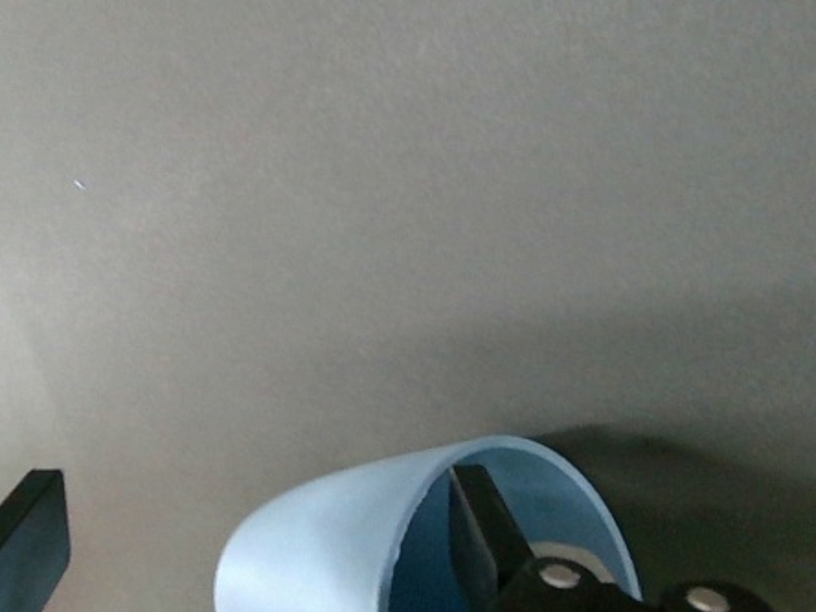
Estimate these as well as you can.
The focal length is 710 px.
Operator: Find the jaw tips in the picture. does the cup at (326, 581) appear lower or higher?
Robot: The cup at (326, 581) is lower in the picture.
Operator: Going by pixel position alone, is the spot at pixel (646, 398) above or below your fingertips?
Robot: In the frame, the spot at pixel (646, 398) is above the fingertips.
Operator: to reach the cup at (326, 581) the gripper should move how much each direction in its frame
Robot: Should be 0.6 inches right, 0.3 inches down and 0.5 inches back.
